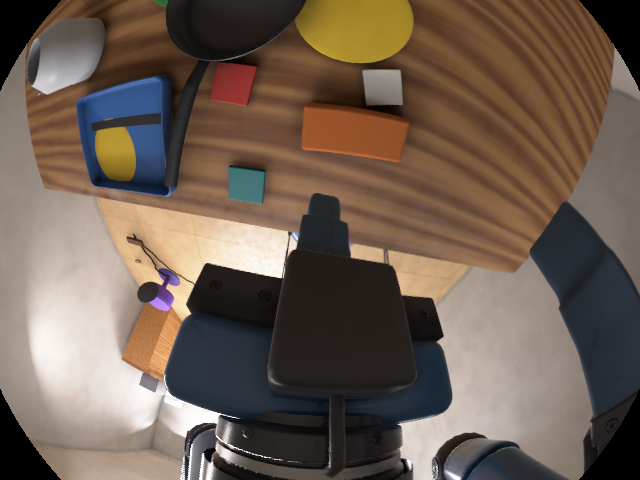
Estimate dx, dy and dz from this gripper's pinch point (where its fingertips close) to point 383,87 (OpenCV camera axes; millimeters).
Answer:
(75, -163, 47)

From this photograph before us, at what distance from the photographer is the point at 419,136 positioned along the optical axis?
0.25m

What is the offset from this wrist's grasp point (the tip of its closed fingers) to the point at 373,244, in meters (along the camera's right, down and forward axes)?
(0.096, 0.030, 0.224)

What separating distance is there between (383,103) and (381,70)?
0.04m

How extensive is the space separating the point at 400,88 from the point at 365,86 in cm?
4.4

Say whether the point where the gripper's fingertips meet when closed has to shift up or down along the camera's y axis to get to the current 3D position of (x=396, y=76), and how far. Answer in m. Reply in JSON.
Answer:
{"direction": "up", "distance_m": 0.176}

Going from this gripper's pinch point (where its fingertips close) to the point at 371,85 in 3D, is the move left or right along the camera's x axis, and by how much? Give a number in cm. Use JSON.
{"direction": "right", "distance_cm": 6.0}

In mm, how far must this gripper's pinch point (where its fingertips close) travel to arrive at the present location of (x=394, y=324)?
121

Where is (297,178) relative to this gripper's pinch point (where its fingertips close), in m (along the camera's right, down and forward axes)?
(-0.035, -0.068, 0.145)

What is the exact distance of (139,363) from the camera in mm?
1568

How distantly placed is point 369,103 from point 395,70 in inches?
2.24

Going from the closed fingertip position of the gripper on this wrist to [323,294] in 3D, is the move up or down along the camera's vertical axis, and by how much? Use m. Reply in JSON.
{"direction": "down", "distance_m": 0.034}

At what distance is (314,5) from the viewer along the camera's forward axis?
5.39 inches

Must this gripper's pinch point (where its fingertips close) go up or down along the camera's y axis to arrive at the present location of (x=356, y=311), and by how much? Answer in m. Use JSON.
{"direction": "down", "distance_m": 0.038}

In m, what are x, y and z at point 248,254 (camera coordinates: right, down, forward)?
(-0.535, 0.109, 1.529)

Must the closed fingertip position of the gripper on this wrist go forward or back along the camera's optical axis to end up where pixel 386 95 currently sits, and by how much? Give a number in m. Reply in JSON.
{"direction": "forward", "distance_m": 0.054}

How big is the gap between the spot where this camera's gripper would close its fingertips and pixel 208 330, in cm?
12.0

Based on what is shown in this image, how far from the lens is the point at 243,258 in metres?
1.56

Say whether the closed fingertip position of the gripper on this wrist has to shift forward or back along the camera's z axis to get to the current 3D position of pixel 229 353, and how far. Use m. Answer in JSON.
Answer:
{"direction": "back", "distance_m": 0.107}

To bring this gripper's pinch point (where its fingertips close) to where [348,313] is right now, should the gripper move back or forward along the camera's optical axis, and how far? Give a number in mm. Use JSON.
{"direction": "back", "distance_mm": 112}
